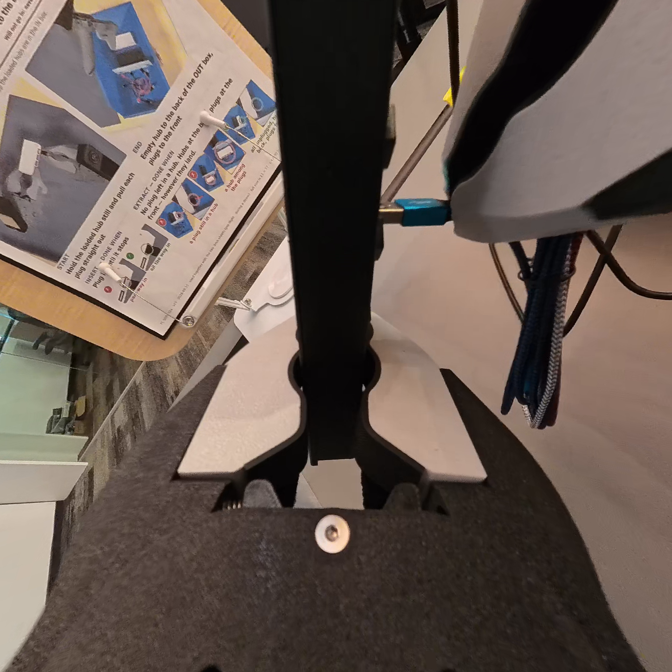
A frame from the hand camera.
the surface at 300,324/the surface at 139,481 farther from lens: surface at 300,324
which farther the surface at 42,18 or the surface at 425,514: surface at 42,18
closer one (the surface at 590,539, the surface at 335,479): surface at 590,539
